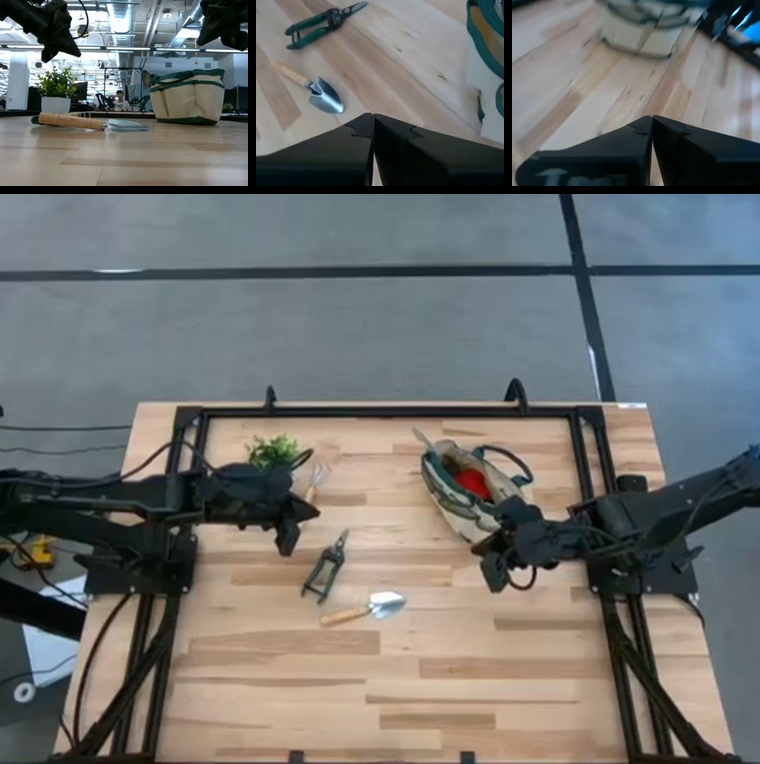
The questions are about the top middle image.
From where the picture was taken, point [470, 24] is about 0.186 meters away.
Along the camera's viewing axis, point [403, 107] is 0.290 meters out.
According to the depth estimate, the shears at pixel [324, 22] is 0.380 meters from the camera.
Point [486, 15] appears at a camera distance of 0.174 meters.
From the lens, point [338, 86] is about 0.332 meters away.
